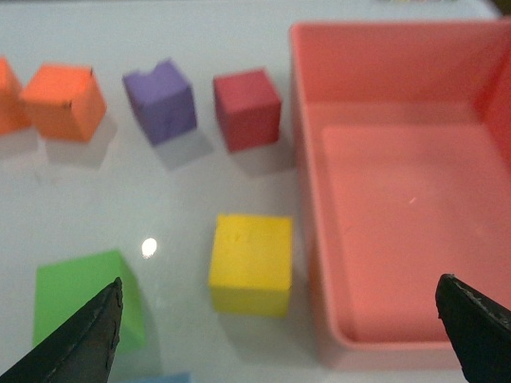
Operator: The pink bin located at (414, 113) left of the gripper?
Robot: no
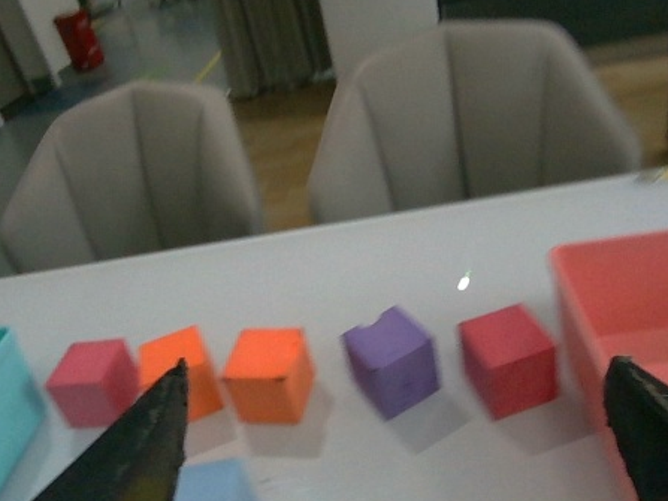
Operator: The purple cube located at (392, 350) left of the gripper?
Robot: no
